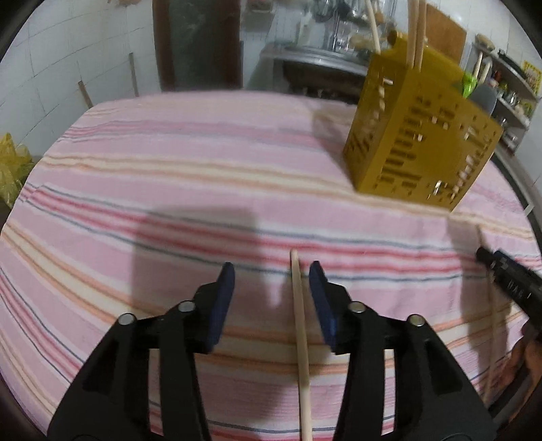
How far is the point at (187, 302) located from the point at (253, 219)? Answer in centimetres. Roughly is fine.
9 cm.

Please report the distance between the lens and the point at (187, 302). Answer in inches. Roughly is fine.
3 in.

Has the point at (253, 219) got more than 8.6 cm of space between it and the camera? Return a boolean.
True

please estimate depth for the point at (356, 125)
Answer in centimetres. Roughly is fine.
19 cm.

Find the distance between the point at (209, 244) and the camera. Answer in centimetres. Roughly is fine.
14 cm.

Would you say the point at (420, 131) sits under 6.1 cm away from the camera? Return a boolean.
False

